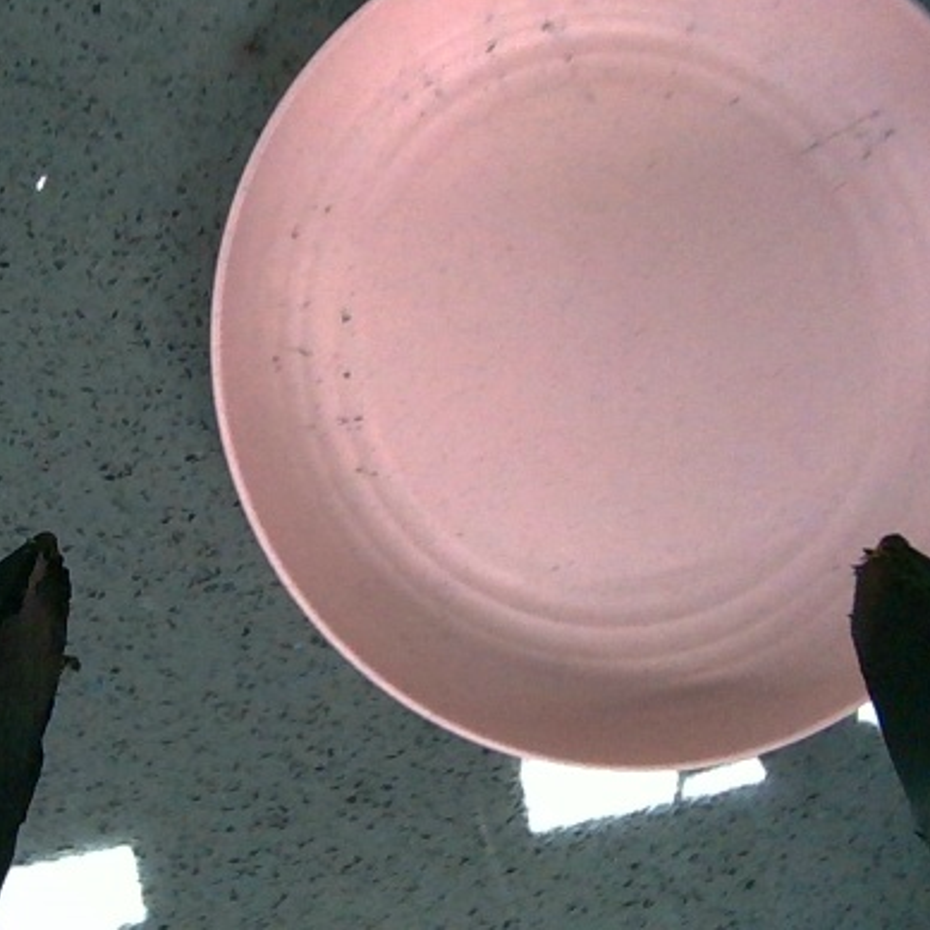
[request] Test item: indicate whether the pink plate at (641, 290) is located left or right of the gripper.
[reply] right
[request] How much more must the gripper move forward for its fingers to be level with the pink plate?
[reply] 6.8 inches
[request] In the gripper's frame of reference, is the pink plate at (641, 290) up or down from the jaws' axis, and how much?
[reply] 1.9 inches down
